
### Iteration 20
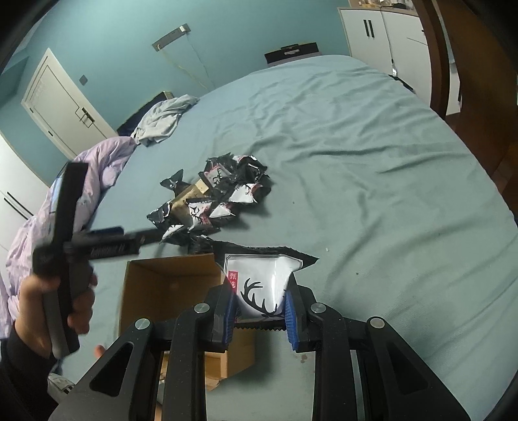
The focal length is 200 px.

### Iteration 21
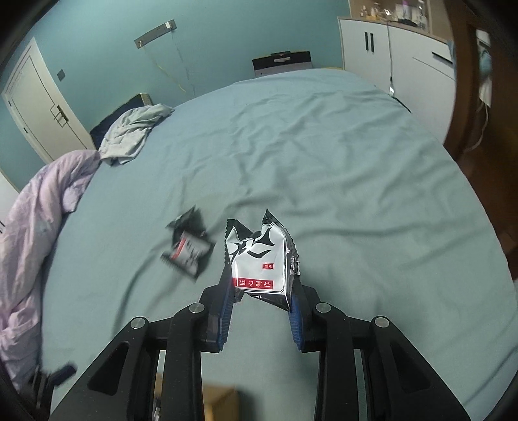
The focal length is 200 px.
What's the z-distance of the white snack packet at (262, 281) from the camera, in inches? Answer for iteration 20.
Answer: 4.1
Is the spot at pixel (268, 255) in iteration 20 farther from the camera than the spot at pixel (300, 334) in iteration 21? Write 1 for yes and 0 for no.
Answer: 1
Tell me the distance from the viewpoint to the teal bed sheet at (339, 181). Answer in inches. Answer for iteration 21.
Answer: 10.9
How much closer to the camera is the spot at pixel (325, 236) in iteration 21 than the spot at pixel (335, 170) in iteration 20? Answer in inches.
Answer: 2.2
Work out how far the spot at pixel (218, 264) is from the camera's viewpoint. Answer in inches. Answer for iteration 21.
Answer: 10.1
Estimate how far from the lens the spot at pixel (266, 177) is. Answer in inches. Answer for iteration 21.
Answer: 12.2
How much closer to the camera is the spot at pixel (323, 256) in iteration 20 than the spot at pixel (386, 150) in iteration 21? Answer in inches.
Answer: 1.9
